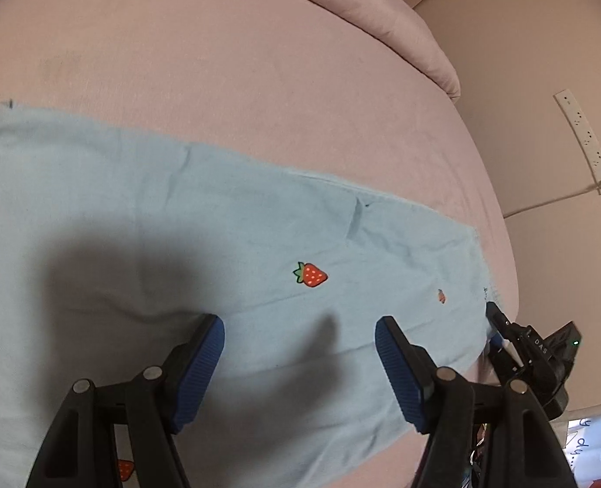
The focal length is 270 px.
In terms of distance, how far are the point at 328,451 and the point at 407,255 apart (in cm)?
16.2

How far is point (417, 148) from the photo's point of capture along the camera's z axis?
0.314 metres

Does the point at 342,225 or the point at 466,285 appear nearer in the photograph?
the point at 342,225

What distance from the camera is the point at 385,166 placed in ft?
0.818

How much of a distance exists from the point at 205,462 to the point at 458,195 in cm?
42.5

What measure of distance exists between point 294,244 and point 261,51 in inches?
7.29

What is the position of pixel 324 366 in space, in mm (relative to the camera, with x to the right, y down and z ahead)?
(14, 70, 143)

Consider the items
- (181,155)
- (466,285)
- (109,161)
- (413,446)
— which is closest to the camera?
(109,161)

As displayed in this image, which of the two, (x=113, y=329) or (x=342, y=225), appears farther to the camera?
(x=342, y=225)

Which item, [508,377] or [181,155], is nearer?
[181,155]

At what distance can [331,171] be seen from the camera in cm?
20.0

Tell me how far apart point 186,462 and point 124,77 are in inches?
8.63

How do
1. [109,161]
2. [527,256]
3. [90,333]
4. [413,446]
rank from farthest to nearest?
1. [527,256]
2. [413,446]
3. [109,161]
4. [90,333]

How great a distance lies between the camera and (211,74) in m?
0.160

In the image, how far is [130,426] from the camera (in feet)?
0.145

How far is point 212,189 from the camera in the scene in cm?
13.8

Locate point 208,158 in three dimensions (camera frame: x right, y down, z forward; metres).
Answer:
(-0.053, -0.049, 0.143)

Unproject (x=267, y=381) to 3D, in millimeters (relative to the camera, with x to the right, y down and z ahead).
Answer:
(-17, 69, 122)

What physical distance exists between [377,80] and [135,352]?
0.405 metres

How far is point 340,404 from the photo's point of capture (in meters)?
0.140

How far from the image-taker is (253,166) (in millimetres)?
159

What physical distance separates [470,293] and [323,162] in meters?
0.226

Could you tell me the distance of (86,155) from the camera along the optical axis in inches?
3.91
